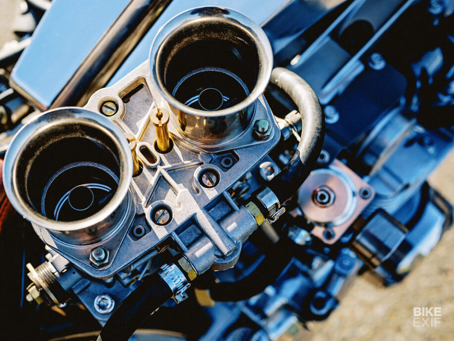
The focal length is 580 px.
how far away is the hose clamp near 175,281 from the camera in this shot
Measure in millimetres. 293 millimeters
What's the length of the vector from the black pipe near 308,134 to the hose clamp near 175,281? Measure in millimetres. 107 millimeters
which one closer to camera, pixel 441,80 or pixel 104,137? Pixel 104,137
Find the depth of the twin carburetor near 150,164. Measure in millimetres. 304 millimeters
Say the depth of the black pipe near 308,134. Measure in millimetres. 316 millimeters
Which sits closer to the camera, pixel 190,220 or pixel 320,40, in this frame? Pixel 190,220
